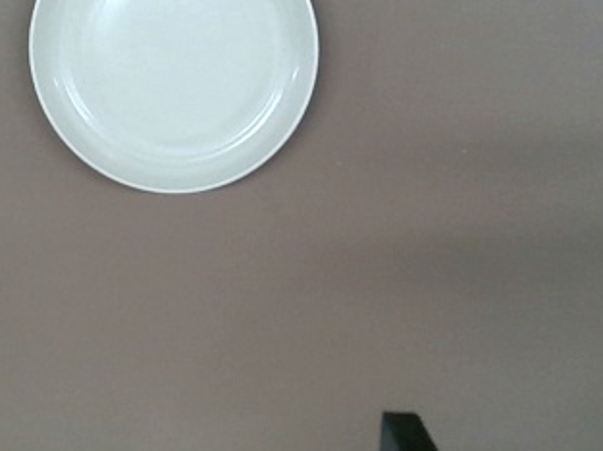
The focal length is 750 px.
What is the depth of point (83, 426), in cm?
60.4
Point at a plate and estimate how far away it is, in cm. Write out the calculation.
Pixel: (176, 37)
Edge pixels: (29, 48), (316, 48)
Apparent span = 316 - 29 = 287 px
Physical span: about 19.8 cm
Distance from the camera = focal length * physical span / apparent span = 750 * 19.8 / 287 = 51.7 cm
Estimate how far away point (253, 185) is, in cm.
55.8
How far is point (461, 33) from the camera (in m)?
0.532
